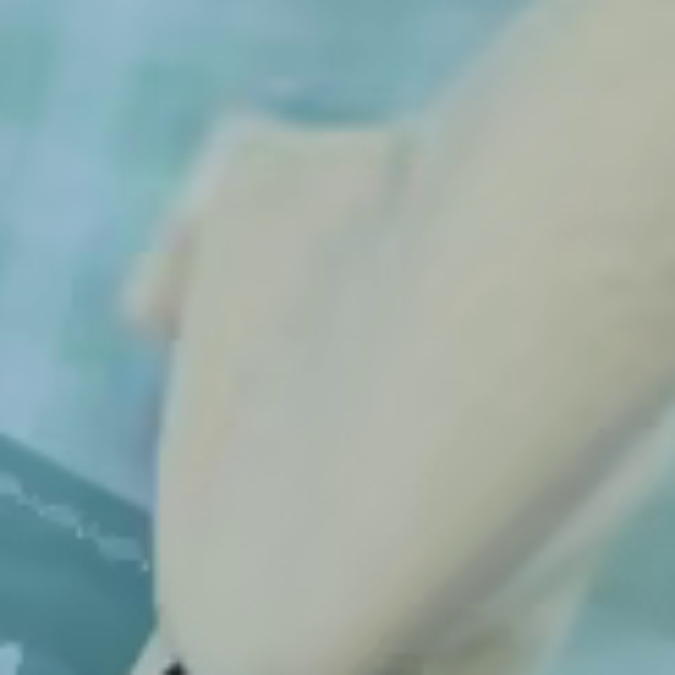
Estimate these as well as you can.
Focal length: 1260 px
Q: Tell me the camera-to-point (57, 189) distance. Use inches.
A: 19.8 in.
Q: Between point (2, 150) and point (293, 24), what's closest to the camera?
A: Point (293, 24).
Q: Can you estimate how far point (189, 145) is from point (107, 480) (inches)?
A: 5.3 in.
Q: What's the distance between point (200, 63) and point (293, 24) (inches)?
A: 1.7 in.
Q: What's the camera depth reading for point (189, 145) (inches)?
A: 18.5 in.
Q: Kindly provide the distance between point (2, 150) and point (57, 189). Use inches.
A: 1.4 in.
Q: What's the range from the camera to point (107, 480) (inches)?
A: 19.4 in.
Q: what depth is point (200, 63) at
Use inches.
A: 18.3 in.
